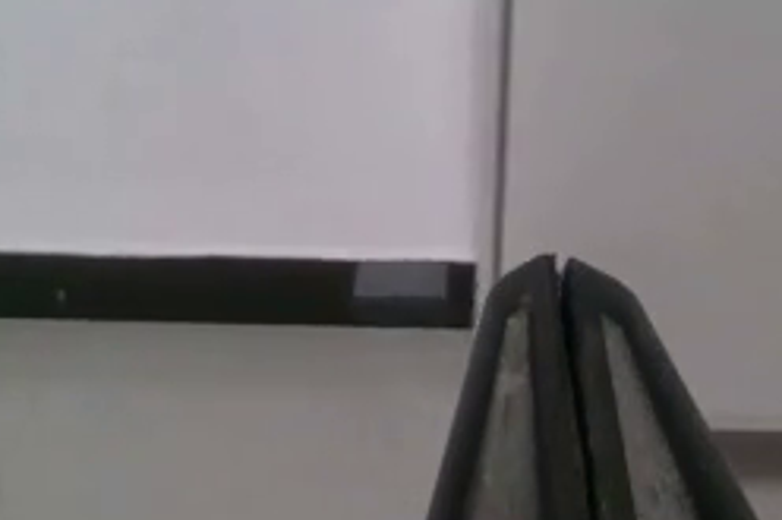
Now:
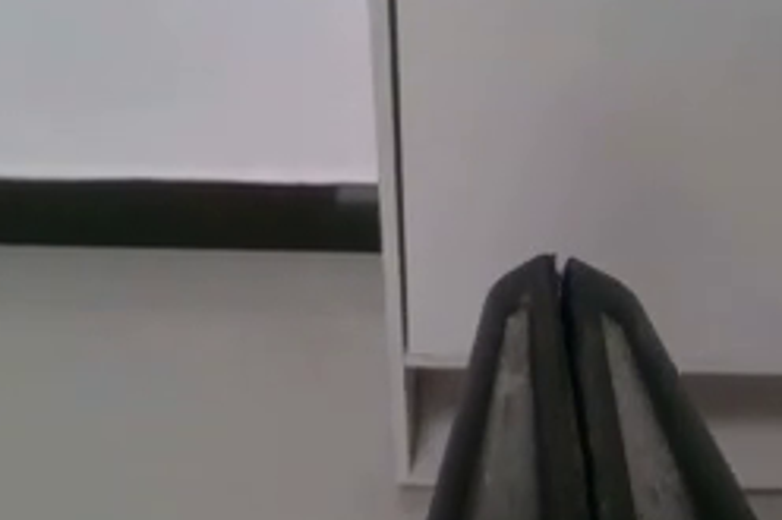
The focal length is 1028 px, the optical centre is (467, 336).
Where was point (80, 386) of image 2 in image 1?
[163, 451]
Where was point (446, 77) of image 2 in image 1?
[552, 147]
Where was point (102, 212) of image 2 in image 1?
[181, 288]
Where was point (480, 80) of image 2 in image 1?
[583, 150]
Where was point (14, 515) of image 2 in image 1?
out of view
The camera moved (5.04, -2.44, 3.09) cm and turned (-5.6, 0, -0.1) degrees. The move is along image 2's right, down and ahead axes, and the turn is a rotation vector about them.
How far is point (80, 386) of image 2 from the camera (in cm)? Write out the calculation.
Match in image 1: (163, 451)
Lens distortion: small
Corrected for the turn = (163, 451) rotated by (5.6, 0, 0.1) degrees = (165, 350)
Shift in x = 165 − 80 = 85 px
Pixels from centre = 165 − 467 = -302 px
Depth = (focal length × move right − pixels from centre × move ahead) ÷ shift = (1028 × 5.04 − (-302) × 3.09) ÷ 85 = (5181.12 − (-933.18)) ÷ 85 = 6114.3 ÷ 85 = 71.9 cm
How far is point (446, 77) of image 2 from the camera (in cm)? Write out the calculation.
Match in image 1: (552, 147)
Lens distortion: small
Corrected for the turn = (552, 147) rotated by (5.6, 0, 0.1) degrees = (554, 41)
Shift in x = 554 − 446 = 108 px
Pixels from centre = 554 − 467 = 87 px
Depth = (focal length × move right − pixels from centre × move ahead) ÷ shift = (1028 × 5.04 − 87 × 3.09) ÷ 108 = (5181.12 − 268.83) ÷ 108 = 4912.29 ÷ 108 = 45.5 cm
